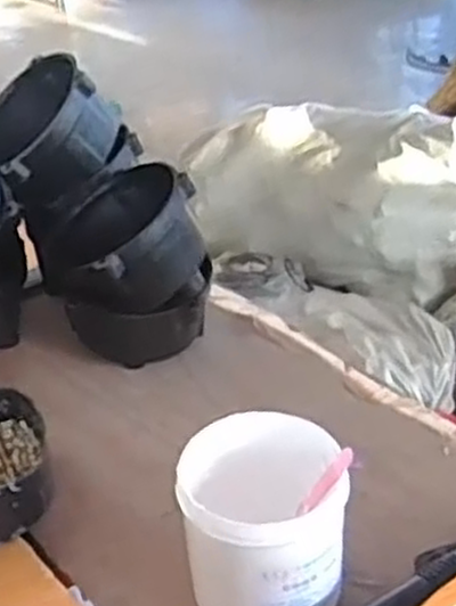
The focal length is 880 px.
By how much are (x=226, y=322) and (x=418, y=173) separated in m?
1.063

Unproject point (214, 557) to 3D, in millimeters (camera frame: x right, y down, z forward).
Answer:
(-8, 147, 495)

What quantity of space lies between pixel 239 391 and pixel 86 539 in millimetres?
185

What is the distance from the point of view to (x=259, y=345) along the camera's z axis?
2.541 ft

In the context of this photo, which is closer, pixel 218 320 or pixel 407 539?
pixel 407 539

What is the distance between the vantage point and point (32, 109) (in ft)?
2.740

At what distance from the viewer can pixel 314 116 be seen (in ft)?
6.443

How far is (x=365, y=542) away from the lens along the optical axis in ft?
1.910

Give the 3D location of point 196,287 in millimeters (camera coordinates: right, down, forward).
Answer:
(-26, -12, 719)

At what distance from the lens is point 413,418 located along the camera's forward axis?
682 millimetres

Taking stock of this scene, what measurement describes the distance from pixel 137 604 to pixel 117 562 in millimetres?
38

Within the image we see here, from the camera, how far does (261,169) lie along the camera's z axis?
1889mm

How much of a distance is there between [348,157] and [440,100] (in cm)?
50.3

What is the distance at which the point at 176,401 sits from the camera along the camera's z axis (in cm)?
71.0

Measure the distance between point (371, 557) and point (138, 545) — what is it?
0.156 meters

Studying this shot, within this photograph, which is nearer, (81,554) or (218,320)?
(81,554)

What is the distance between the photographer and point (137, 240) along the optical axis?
669mm

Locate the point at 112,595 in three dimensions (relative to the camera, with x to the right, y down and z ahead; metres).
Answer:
(-0.075, 0.188, 0.548)

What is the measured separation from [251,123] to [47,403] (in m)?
1.392

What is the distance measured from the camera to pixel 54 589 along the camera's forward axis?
0.547 metres
